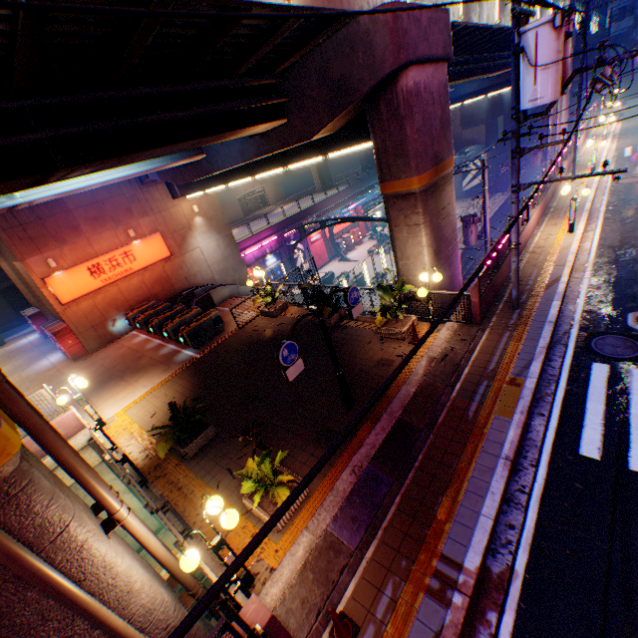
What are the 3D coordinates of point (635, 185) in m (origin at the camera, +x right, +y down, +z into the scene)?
(18.18, -7.65, 18.33)

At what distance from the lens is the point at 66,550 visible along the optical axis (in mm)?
4023

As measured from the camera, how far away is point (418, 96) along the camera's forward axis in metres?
9.22

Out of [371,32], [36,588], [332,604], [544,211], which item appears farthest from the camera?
[544,211]

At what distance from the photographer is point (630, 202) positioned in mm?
16562

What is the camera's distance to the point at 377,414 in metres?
8.65

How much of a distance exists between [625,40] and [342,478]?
71981 mm

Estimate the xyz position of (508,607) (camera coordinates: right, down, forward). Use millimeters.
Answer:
(2995, 4552, 5031)

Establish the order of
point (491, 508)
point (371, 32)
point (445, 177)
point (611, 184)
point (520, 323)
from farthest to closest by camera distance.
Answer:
point (611, 184)
point (445, 177)
point (520, 323)
point (371, 32)
point (491, 508)

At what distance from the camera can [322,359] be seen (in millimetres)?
11594

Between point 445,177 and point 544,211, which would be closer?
point 445,177

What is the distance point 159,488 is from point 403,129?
40.1 ft

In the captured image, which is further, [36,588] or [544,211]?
[544,211]

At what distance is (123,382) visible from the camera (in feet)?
47.4

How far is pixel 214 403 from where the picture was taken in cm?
1115

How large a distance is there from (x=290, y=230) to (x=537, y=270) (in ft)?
74.9

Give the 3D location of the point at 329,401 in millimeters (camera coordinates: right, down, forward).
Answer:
(316, 2479, 9617)

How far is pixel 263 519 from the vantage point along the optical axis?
6.81 metres

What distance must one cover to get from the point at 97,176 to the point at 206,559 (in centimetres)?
1273

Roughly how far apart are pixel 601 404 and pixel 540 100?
7.21 metres

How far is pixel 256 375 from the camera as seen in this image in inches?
469

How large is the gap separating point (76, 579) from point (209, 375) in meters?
8.87

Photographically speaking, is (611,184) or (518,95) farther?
(611,184)
